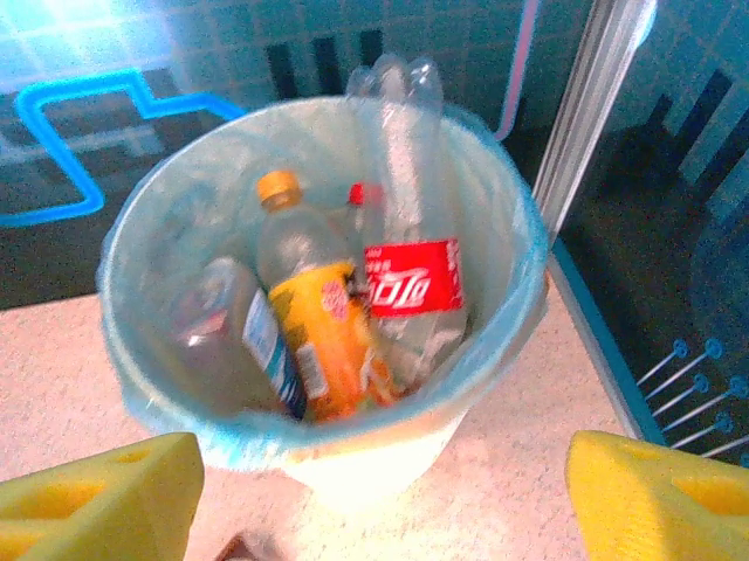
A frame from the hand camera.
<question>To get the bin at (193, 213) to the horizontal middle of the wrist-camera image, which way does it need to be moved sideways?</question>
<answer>Right.</answer>
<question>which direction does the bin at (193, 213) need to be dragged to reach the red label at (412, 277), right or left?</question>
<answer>Right.</answer>
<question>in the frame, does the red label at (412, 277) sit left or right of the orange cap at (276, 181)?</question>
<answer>Right.</answer>
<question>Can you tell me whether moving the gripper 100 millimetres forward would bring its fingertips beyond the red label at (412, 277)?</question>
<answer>No.</answer>
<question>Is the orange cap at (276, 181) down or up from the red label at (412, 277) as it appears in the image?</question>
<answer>Up.</answer>
